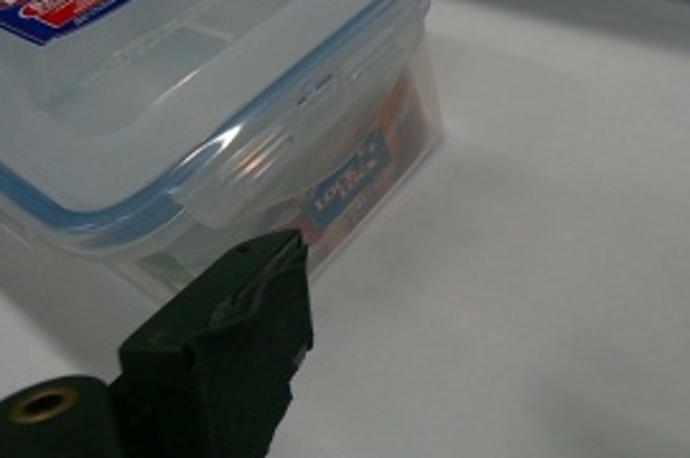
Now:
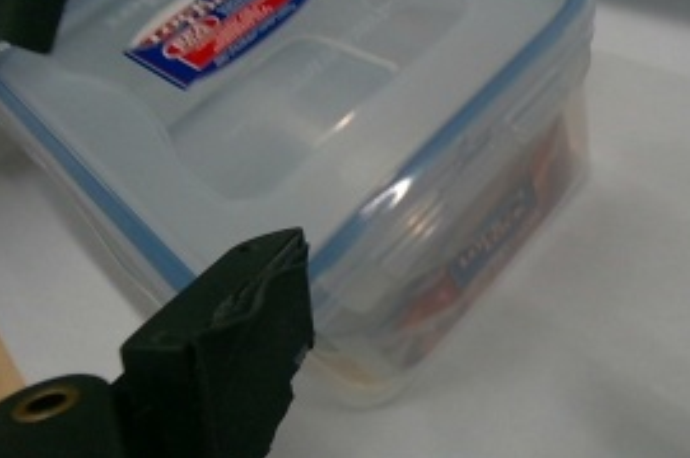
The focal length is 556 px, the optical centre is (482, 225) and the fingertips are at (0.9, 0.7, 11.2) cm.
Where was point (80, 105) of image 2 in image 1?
out of view
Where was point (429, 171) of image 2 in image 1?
[272, 105]
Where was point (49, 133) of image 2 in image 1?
out of view
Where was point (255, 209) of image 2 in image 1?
[111, 143]
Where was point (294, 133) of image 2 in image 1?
[149, 83]
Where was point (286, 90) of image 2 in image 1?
[145, 48]
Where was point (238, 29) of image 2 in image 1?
out of view
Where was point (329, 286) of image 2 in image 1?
[178, 199]
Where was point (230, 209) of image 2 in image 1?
[87, 145]
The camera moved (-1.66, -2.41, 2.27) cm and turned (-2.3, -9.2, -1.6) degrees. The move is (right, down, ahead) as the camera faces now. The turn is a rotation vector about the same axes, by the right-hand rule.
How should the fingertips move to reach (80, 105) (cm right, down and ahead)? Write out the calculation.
Match in image 1: out of view, so can't triangulate
Depth ≈ 15.9 cm
Right of the camera ≈ -11.7 cm
Down from the camera ≈ -3.5 cm
From the fingertips = (right, down, depth) - fingertips = (-11.7, -3.5, 15.9) - (0.9, 0.7, 11.2) = (-12.6, -4.2, 4.7) cm
Would closing now pinch that exact spot? no
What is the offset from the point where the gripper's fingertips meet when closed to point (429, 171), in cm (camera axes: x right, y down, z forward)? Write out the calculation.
Match in image 1: (272, 105)
Lens distortion: small
Corrected for the turn = (272, 105) rotated by (2.3, 9.2, 1.6) degrees = (371, 83)
Shift in y = 83 - 171 = -88 px
Pixels from centre = 83 - 225 = -142 px
Depth = (focal length × move down - pixels from centre × move ahead) / shift = (556 × (-2.41) - (-142) × 2.27) / (-88) = (-1339.96 - (-322.34)) / (-88) = -1017.62 / (-88) = 11.6 cm
Right of the camera = (x - centre x) × depth / focal length = (429 - 482) × 11.6 / 556 = -1.1 cm
Down from the camera = (y - centre y) × depth / focal length = (171 - 225) × 11.6 / 556 = -1.1 cm
From the fingertips = (right, down, depth) - fingertips = (-1.1, -1.1, 11.6) - (0.9, 0.7, 11.2) = (-2.0, -1.8, 0.4) cm
Would closing now pinch that exact spot? maybe
